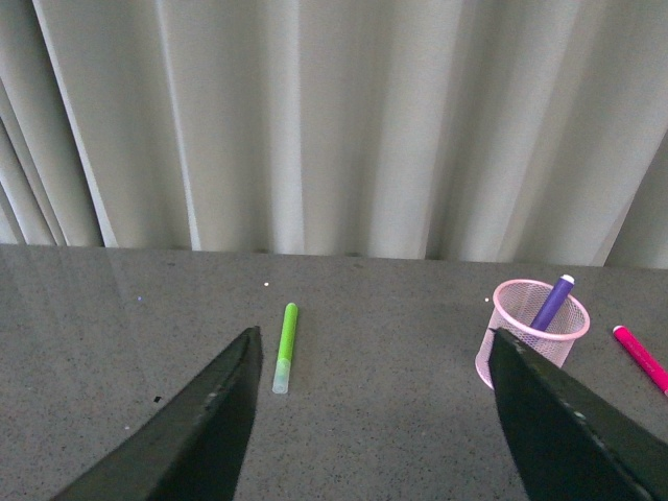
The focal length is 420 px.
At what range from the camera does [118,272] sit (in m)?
0.59

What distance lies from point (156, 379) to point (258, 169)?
324mm

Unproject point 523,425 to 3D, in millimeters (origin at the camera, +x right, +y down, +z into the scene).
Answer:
(39, 34, 84)

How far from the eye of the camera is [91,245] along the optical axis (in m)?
0.66

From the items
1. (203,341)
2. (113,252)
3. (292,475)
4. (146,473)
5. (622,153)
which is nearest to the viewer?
(146,473)

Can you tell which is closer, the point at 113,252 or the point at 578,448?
the point at 578,448

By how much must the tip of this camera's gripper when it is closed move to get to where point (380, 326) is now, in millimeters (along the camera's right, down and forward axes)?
(50, 65, 418)

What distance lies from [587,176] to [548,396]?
0.64 metres

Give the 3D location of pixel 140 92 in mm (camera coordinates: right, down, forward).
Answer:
(-259, -221, 553)

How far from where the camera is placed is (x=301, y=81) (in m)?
0.50

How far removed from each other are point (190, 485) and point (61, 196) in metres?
0.66

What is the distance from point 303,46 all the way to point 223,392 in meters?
0.49

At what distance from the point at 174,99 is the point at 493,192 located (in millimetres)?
450

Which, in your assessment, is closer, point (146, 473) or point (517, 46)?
point (146, 473)

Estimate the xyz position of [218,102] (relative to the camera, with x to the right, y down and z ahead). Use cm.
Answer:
(-15.0, -20.1, 54.1)

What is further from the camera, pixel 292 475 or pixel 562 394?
pixel 292 475

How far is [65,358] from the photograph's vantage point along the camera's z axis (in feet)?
1.48

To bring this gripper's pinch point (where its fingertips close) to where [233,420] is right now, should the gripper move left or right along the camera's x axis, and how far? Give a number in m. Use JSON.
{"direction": "left", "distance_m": 0.029}

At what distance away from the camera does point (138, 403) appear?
0.41 m

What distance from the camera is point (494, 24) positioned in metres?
0.51

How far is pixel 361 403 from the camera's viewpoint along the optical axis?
41.8cm

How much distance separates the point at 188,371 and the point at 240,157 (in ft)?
1.00

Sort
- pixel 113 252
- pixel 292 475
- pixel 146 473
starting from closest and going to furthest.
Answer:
pixel 146 473 < pixel 292 475 < pixel 113 252

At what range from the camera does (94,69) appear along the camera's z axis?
0.51 meters

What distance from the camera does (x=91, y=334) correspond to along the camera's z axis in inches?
19.11

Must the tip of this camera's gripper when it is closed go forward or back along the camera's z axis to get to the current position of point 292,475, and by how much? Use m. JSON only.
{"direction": "forward", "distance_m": 0.249}

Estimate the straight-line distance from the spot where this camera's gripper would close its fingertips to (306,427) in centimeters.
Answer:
32.4
